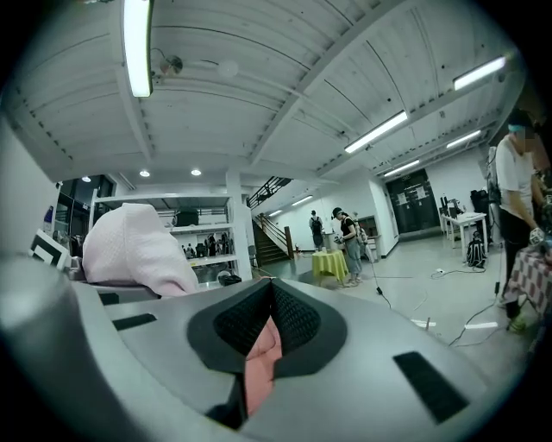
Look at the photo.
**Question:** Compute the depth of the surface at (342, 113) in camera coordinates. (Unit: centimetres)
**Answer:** 159.7 centimetres

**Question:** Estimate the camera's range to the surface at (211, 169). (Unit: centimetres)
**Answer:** 227.7 centimetres

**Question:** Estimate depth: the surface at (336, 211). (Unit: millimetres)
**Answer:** 2665 millimetres

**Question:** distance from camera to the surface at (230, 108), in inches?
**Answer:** 54.2 inches

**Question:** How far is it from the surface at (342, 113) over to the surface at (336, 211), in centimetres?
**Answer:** 186.9 centimetres

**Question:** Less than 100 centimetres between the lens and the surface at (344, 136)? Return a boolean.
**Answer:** False

